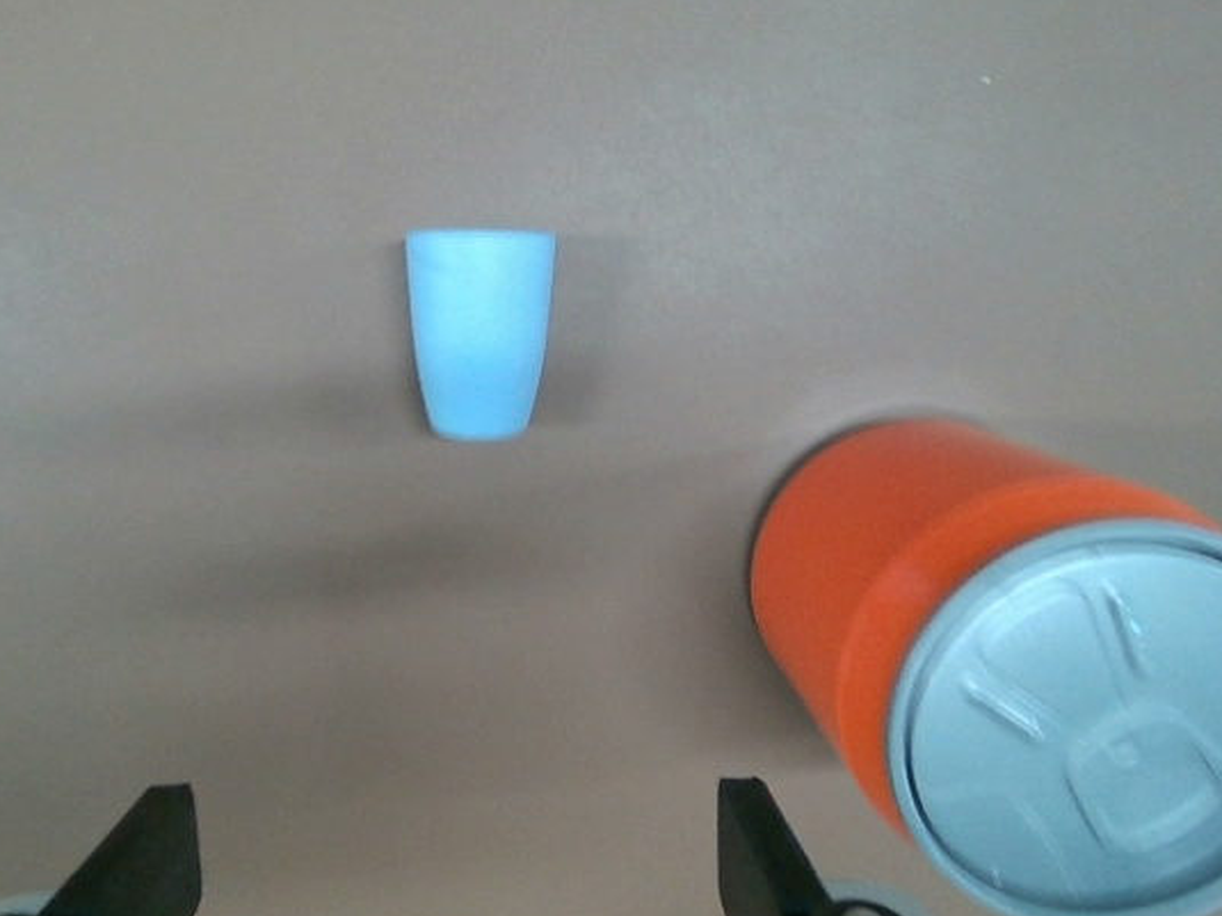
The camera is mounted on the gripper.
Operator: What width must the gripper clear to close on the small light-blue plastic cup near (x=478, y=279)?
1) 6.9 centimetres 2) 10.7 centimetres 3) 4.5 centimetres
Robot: 1)
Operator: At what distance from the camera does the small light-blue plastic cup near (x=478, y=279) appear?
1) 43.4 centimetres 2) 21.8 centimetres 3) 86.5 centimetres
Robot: 1)
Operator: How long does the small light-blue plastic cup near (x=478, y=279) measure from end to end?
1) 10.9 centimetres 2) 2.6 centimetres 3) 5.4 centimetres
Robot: 1)
